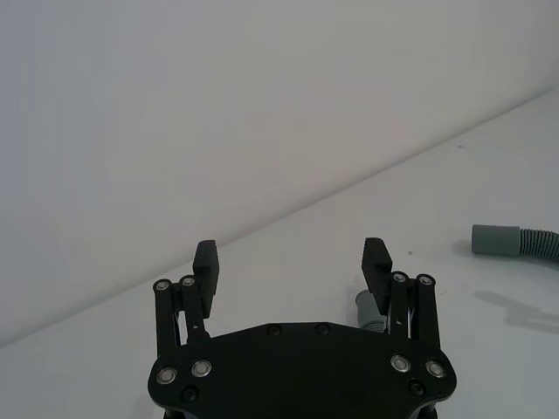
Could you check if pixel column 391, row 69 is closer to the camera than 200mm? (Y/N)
N.
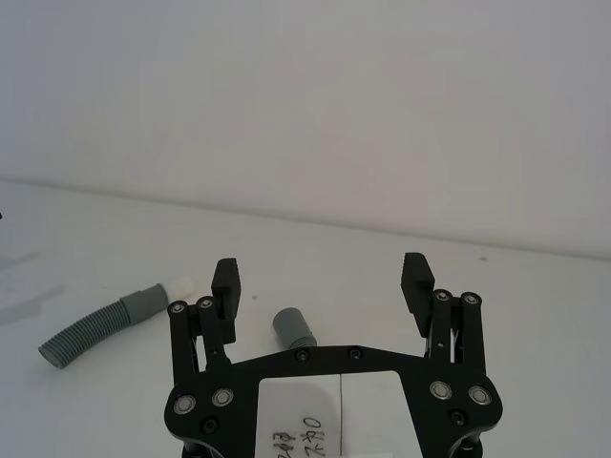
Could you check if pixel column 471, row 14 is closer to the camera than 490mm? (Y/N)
Y.
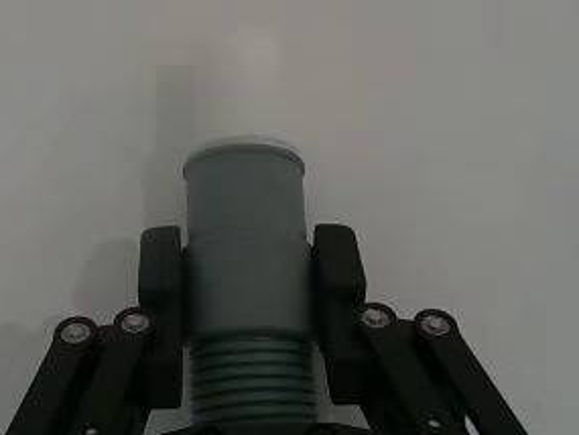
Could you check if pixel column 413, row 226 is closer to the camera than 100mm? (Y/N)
N.
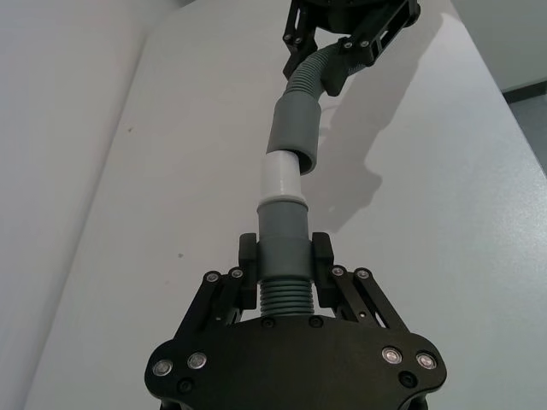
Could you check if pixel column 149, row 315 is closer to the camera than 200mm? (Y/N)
N.
